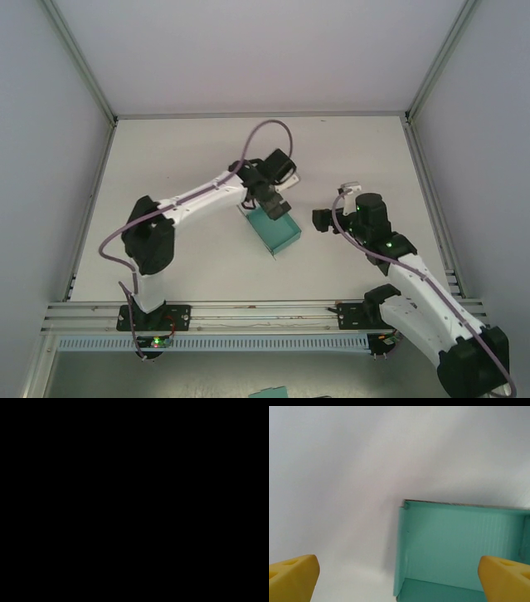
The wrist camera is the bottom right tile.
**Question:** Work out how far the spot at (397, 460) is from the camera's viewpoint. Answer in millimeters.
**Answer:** About 211 millimeters.

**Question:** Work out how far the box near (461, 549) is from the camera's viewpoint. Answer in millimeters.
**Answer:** About 200 millimeters.

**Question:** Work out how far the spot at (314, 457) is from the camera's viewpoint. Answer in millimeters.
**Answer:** About 235 millimeters.

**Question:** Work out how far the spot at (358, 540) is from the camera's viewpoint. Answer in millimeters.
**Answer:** About 227 millimeters.

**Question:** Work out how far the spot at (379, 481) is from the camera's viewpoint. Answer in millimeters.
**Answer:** About 218 millimeters.

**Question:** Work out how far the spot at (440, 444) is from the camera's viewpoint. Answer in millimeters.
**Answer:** About 200 millimeters.

